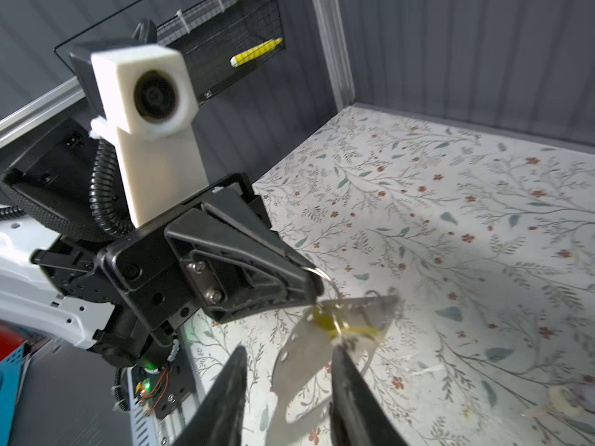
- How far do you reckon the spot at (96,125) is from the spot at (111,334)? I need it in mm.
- 347 mm
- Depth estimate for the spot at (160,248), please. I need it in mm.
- 128 mm
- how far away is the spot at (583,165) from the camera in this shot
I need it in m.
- 0.415 m
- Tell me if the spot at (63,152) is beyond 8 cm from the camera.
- yes
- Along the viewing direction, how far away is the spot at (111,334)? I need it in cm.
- 35.7 cm
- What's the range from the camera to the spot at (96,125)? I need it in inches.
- 4.9 in
